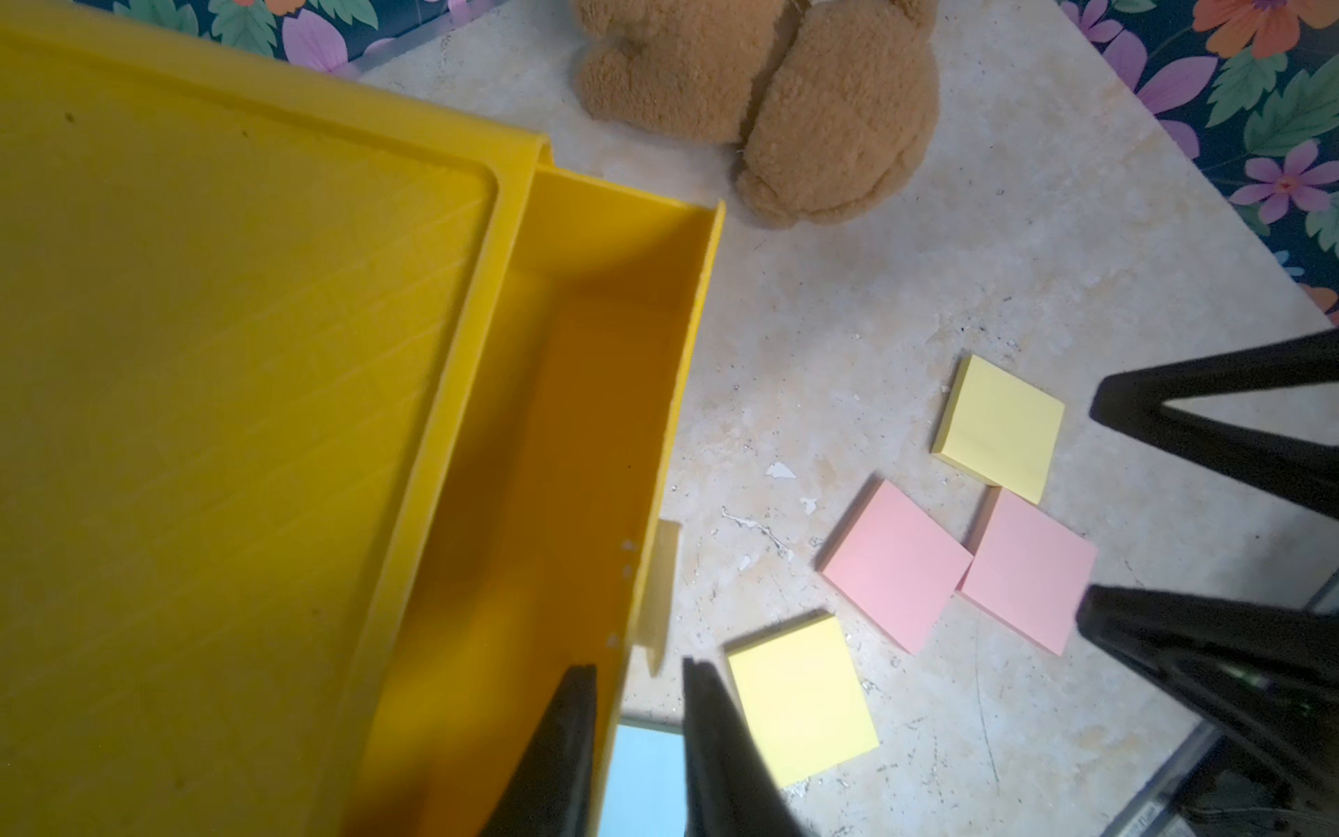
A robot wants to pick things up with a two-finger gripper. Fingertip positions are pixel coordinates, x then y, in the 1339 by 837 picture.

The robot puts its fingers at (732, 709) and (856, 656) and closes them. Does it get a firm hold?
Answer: Yes

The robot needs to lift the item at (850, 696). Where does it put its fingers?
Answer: [[755, 747], [861, 667]]

